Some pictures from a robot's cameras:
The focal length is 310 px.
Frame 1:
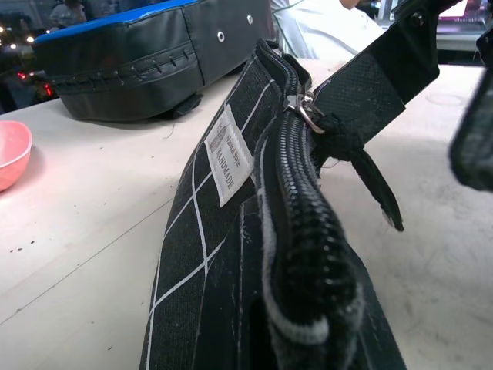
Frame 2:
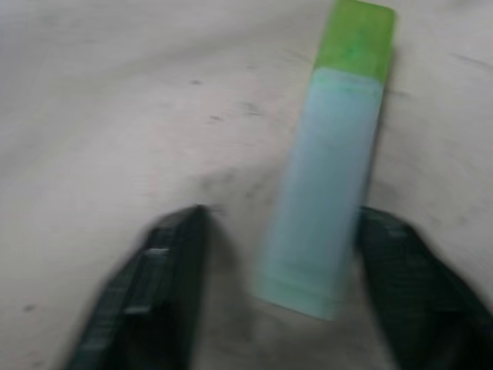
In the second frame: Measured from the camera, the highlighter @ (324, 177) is 9.3 centimetres away.
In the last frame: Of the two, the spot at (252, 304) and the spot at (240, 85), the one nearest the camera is the spot at (252, 304).
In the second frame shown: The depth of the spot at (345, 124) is 9.8 centimetres.
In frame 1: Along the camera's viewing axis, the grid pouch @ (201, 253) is 11.7 centimetres out.
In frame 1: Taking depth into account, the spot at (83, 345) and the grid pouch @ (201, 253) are 7.3 centimetres apart.
